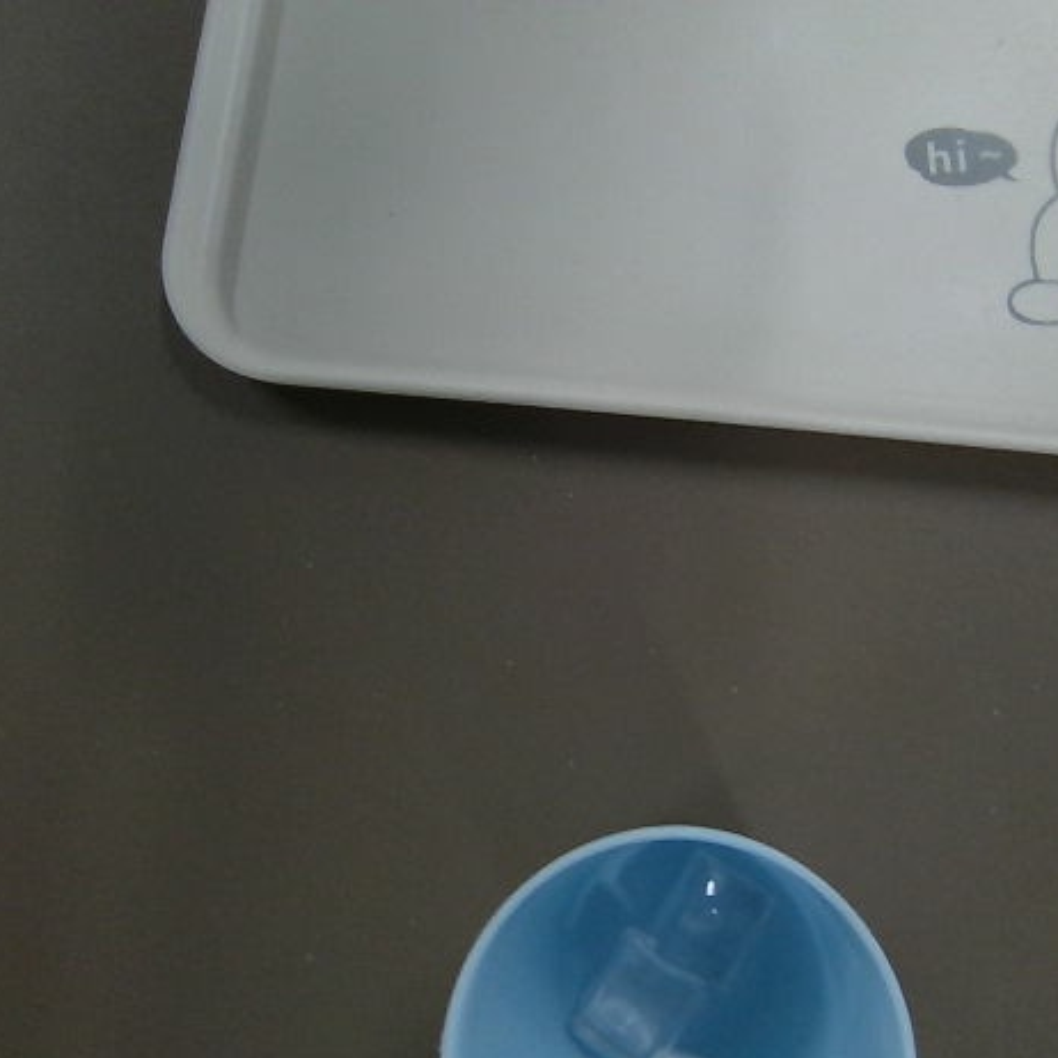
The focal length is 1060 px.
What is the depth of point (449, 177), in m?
0.286
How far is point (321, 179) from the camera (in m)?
0.289
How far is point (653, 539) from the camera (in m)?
0.268
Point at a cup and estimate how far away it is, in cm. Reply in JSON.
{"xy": [541, 960], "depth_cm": 22.4}
